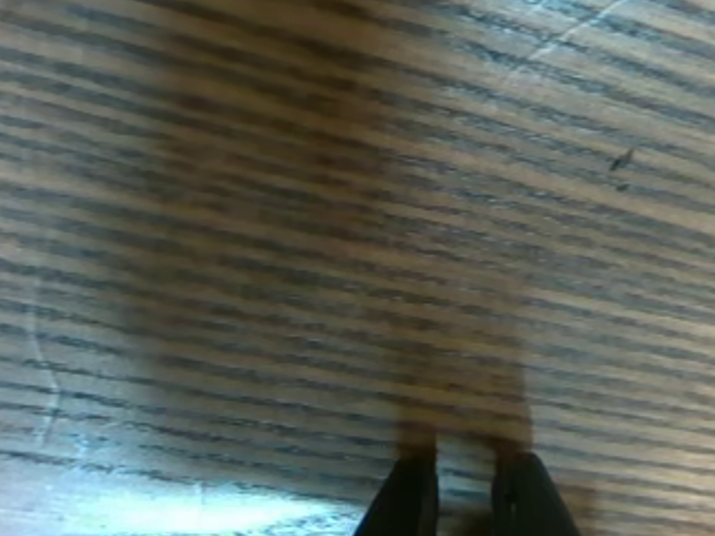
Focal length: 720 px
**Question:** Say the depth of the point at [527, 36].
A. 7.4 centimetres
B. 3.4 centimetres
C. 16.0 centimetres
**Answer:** A

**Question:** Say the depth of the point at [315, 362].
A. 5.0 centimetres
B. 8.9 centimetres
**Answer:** B

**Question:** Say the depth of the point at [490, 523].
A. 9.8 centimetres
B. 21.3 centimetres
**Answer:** A

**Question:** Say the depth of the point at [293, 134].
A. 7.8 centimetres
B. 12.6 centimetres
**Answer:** A

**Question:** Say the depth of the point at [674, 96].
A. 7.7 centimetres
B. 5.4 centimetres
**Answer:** A

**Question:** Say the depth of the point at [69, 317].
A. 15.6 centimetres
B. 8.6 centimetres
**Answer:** B

